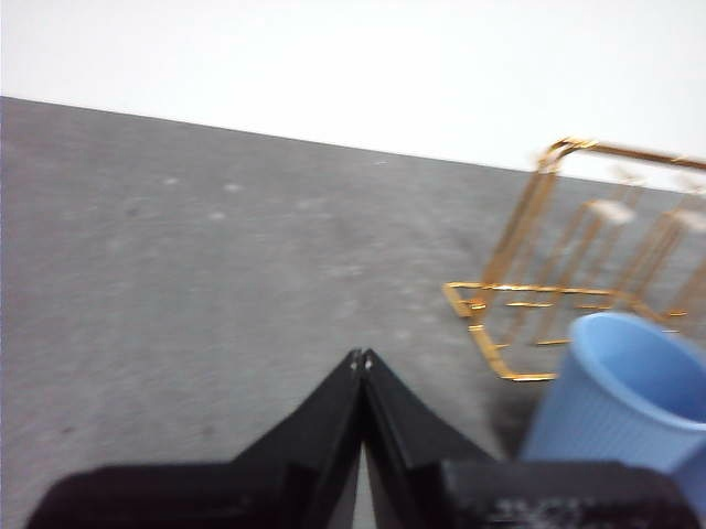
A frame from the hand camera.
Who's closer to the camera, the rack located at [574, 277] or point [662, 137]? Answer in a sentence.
The rack located at [574, 277] is closer.
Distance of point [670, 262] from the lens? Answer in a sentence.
The camera is 67.2 centimeters from point [670, 262].
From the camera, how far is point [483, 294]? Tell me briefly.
About 46.5 centimeters from the camera.
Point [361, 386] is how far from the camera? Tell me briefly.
11.0 centimeters or so.
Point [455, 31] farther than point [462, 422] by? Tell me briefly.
Something like 37.8 centimeters.
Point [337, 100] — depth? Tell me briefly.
73.3 centimeters.
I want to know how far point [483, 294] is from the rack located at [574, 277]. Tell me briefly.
Roughly 16.4 centimeters in a straight line.
